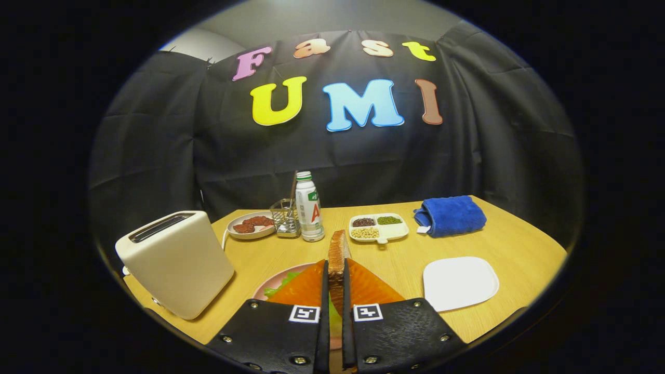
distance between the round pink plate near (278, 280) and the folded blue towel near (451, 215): 44cm.
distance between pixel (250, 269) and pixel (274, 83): 102cm.
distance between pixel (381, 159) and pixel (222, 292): 82cm.
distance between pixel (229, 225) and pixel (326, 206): 46cm.
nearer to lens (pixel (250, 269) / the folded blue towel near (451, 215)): Pixel (250, 269).
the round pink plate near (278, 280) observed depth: 25cm.
